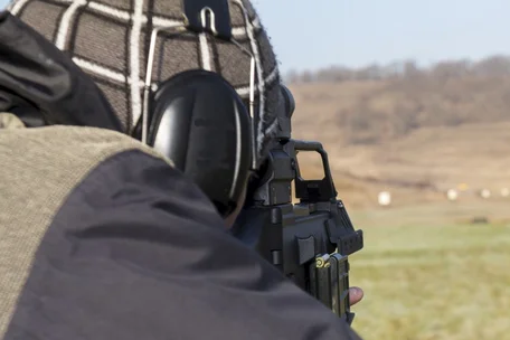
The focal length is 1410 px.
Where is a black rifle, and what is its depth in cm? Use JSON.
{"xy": [300, 223], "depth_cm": 140.8}
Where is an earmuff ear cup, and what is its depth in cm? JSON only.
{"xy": [204, 133], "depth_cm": 97.7}
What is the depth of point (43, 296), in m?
0.82
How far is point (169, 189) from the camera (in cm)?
85.4
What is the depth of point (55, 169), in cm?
84.4
